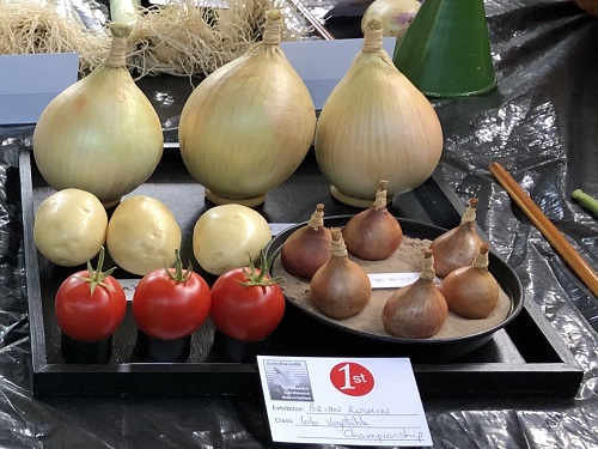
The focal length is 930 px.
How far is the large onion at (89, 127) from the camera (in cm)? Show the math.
Edge pixels: (111, 23), (111, 206)
True span ≈ 19.5 cm
Apparent span = 206 - 23 = 183 px
Distance = focal length × true span / apparent span = 930 × 19.5 / 183 = 99.1 cm
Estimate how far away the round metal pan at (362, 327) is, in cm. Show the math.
Edge pixels: (282, 290), (523, 290)
True span ≈ 21.6 cm
Apparent span = 523 - 282 = 241 px
Distance = focal length × true span / apparent span = 930 × 21.6 / 241 = 83.4 cm
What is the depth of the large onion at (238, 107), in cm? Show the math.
Edge pixels: (278, 10), (216, 204)
True span ≈ 22.3 cm
Apparent span = √((278 - 216)² + (204 - 10)²) = 204 px
Distance = focal length × true span / apparent span = 930 × 22.3 / 204 = 101.7 cm
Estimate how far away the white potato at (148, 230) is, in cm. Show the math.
Edge pixels: (143, 195), (143, 275)
True span ≈ 7.9 cm
Apparent span = 275 - 195 = 80 px
Distance = focal length × true span / apparent span = 930 × 7.9 / 80 = 91.8 cm
